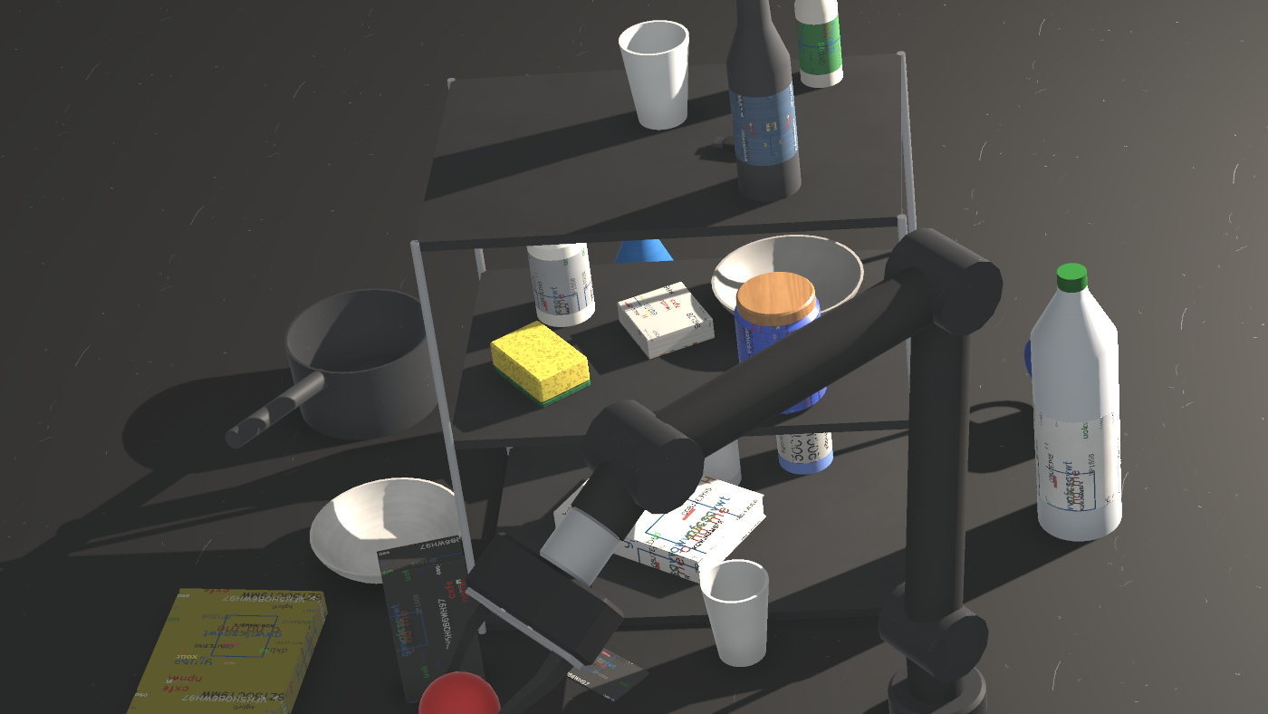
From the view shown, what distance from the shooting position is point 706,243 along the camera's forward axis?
151.72 inches

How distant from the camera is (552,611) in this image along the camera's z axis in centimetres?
268.5

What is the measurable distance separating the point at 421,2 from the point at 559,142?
53.27 inches

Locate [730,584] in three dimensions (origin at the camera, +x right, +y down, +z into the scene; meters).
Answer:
(0.098, 0.231, 3.206)

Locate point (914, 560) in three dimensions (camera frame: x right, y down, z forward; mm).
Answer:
(265, 192, 2989)

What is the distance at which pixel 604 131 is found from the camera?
314.6cm

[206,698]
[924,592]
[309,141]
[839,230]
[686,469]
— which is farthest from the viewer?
[309,141]

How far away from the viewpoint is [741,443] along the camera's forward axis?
11.461 ft

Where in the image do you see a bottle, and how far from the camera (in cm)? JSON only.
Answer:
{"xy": [1076, 413], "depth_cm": 321.3}

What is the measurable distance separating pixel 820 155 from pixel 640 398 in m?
0.314

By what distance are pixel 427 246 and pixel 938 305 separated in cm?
51.6

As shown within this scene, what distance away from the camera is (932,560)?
2978 mm

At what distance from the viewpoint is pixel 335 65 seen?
4318mm

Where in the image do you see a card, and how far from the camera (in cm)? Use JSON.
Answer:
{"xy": [609, 675], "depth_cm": 321.1}

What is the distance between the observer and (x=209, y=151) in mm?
4163

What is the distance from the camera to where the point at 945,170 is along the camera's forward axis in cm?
393.1

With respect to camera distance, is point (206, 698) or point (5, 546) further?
point (5, 546)

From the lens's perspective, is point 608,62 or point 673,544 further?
point 608,62

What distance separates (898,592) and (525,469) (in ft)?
1.935
